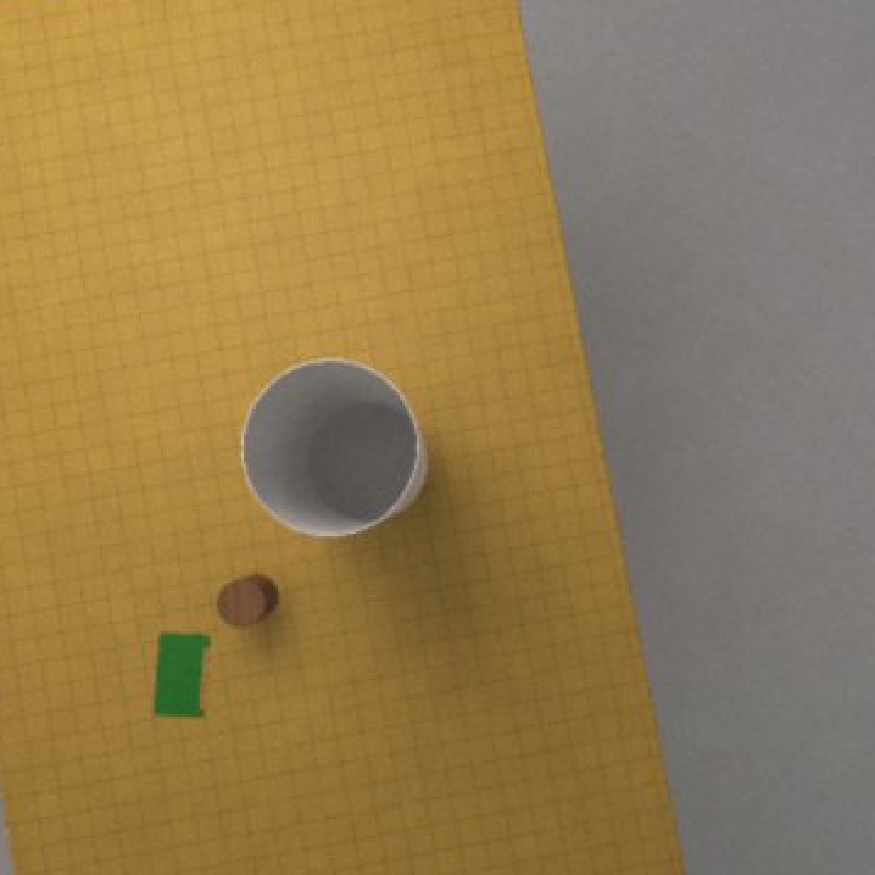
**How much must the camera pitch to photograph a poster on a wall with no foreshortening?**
Around 85°.

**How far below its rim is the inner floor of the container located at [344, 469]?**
Around 0.240 m.

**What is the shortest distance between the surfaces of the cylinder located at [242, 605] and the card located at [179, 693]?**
Around 0.040 m.

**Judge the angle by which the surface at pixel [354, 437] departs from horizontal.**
Around 0°.

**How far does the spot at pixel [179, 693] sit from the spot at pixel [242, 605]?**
Around 0.141 m.

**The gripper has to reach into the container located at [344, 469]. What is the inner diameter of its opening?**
Around 0.135 m.

